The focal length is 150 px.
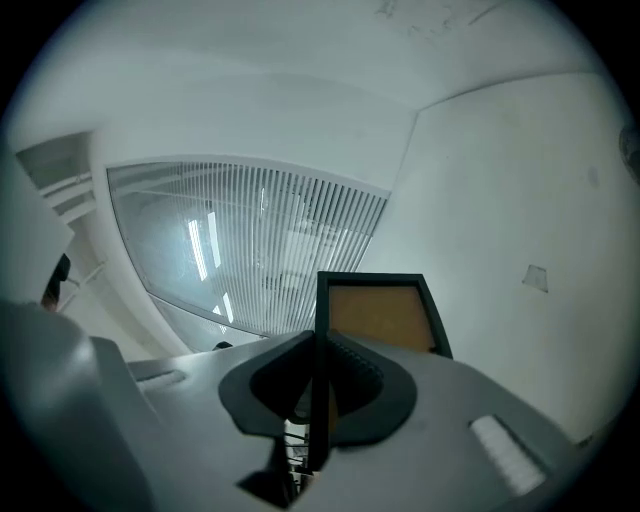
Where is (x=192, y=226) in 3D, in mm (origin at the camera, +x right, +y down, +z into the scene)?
(-627, -139, 607)

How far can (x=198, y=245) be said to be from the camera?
26.06 inches

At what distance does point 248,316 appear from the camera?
3.076 feet

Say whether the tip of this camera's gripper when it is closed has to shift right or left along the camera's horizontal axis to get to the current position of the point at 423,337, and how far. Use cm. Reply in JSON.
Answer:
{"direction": "right", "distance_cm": 9.3}

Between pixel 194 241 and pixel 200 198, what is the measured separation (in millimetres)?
247

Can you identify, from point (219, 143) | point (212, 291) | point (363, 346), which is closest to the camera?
point (363, 346)

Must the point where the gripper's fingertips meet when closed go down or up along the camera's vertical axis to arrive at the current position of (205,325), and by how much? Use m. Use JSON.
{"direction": "down", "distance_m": 0.595}

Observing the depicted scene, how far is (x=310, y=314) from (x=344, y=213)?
631 mm

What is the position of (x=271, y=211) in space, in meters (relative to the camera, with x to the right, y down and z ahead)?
(-0.189, -0.169, 0.562)

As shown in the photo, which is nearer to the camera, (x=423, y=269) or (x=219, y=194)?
(x=423, y=269)

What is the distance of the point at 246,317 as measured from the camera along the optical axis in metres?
0.946

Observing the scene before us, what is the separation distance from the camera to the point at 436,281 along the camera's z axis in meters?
0.223

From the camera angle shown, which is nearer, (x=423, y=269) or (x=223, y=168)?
(x=423, y=269)

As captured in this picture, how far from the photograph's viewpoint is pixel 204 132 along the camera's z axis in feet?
1.297

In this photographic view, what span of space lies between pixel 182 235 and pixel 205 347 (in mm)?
1705

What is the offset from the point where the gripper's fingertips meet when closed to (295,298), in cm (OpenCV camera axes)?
(-12.7, 18.9, 70.1)

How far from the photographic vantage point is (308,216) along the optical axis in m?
0.566

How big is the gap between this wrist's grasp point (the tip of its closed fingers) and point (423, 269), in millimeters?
264

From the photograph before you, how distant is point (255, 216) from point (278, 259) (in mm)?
216

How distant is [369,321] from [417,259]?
9.74 inches

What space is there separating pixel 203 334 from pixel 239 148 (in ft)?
5.665

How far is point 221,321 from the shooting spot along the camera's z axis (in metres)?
1.017

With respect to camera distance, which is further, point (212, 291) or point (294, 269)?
point (212, 291)

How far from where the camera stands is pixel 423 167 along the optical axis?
30.3cm

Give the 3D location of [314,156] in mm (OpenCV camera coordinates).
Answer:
(-18, -329, 453)

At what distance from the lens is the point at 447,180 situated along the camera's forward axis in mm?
223

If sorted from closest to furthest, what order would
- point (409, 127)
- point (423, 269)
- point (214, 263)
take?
point (423, 269)
point (409, 127)
point (214, 263)
